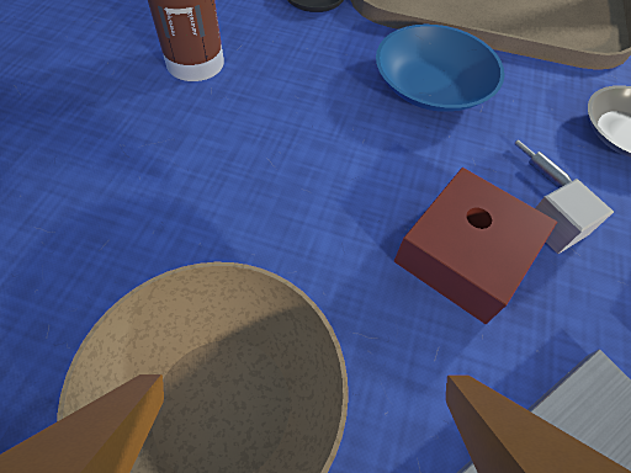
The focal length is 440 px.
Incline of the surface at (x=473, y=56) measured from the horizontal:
49°
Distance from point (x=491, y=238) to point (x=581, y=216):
60 millimeters
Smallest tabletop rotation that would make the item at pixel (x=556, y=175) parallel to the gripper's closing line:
56°
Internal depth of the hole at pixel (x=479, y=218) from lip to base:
15 millimeters
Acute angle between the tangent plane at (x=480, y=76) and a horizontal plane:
41°
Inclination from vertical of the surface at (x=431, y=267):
0°
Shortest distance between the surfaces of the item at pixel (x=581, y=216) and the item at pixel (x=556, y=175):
13 millimeters
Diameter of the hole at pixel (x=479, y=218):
15 millimeters
